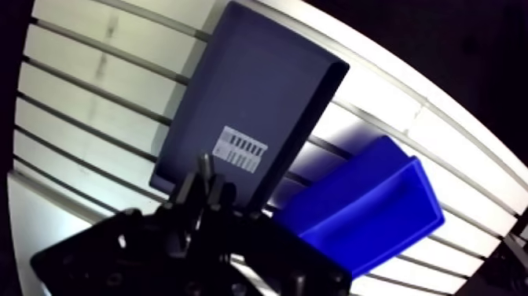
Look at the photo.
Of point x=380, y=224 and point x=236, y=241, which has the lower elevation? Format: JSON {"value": "point x=380, y=224"}
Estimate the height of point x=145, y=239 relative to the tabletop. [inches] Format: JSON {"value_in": 8.6}
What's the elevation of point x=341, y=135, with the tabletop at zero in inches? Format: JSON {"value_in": 0.0}
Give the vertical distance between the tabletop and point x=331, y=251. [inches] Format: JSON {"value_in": 0.8}
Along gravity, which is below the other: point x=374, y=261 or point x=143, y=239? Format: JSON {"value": "point x=374, y=261"}
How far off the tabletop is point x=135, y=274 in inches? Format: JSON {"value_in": 9.5}
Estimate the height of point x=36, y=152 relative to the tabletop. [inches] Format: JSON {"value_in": 0.0}
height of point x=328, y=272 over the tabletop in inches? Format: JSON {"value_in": 9.1}
